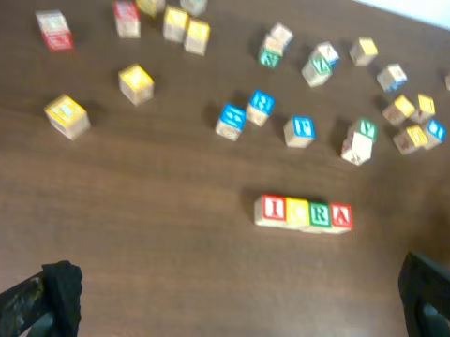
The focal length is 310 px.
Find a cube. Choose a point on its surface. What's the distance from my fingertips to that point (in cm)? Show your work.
Where the fingertips would meet: at (227, 276), depth ≈ 9.5 cm
Cube: at (67, 115), depth ≈ 34.1 cm
Ahead = object depth − fingertip depth = 34.1 − 9.5 = 24.6 cm
Right of the fingertips ≈ -18.3 cm
Down from the fingertips ≈ -9.4 cm
Straight-line distance = √(ahead² + right² + down²) = √(24.6² + (-18.3)² + (-9.4)²) = 32.1 cm
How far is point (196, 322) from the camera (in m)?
0.322
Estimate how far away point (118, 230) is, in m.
0.337
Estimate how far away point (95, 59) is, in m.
0.416
